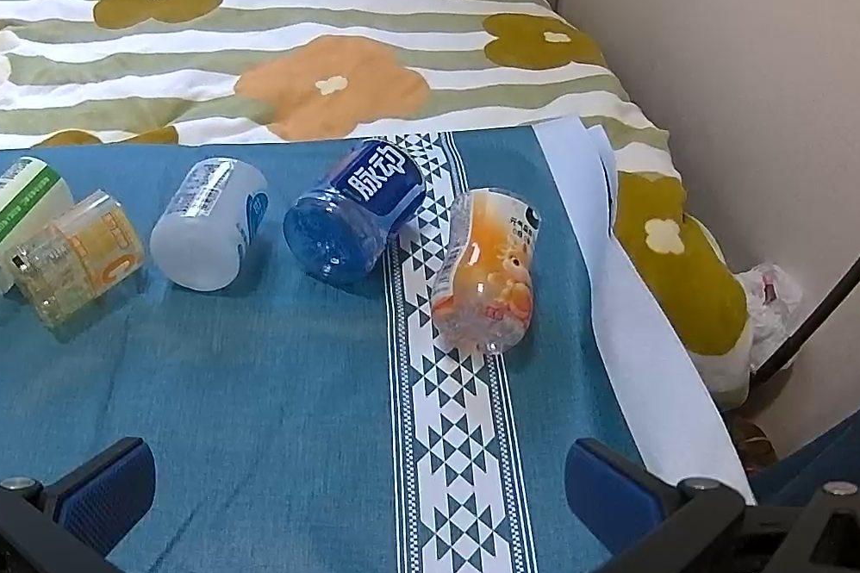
1. Sweeping your eyes right to left across the picture, which one do you see second, the green-labelled cup @ x=6, y=220 or the orange cup @ x=489, y=271?
(A) the orange cup
(B) the green-labelled cup
B
2. Suppose the right side of the image were blacked out. Would the yellow cup @ x=84, y=267 be hidden?
(A) yes
(B) no
B
3. Cutting the photo along a vertical line between the white cup @ x=213, y=237 and the blue cup @ x=359, y=211, which half, right or left, would the blue cup @ x=359, y=211 end up in?
(A) left
(B) right
B
4. After a horizontal flip of the picture, which one should I tell a viewer is the leftmost, the orange cup @ x=489, y=271 or the blue cup @ x=359, y=211?
(A) the orange cup
(B) the blue cup
A
